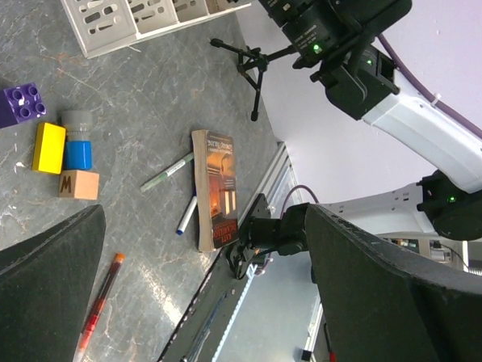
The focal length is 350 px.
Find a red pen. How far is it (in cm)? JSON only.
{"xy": [99, 303], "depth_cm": 40.6}
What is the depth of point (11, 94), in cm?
30.1
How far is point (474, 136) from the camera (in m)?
0.42
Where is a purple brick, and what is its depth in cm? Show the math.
Location: (14, 103)
Edges: (9, 88), (20, 122)
Size in pixels = sqrt((20 - 9)^2 + (122 - 88)^2) = 36 px
Actual size: about 3.0 cm
Depth = focal length * actual size / size in pixels = 350 * 3.0 / 36 = 29.2 cm
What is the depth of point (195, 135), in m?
0.58
